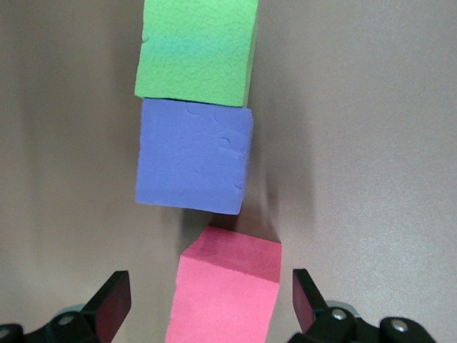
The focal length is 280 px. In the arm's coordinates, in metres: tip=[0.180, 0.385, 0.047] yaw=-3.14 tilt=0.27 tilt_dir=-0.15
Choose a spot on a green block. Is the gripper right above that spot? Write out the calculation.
Green block: pixel (197, 49)
Going straight down, the gripper lands at: (211, 273)
Gap right in the image ≈ -0.003 m
Gap up in the image ≈ 0.126 m
Image right, in the arm's axes = (cos(yaw), sin(yaw)) = (cos(-3.14), sin(-3.14)) = (-1.000, -0.002)
Image up, in the arm's axes = (-sin(yaw), cos(yaw)) = (0.002, -1.000)
Move = gap right × image right + gap up × image up = -0.003 × (-1.000, -0.002) + 0.126 × (0.002, -1.000) = (0.003, -0.126) m
New position = tip + move = (0.180, 0.385) + (0.003, -0.126) = (0.183, 0.259) m
Length of the move = √(0.003² + (-0.126)²) = 0.126 m
Lined up (within 0.02 m)? 0.126 ≥ 0.02, so no
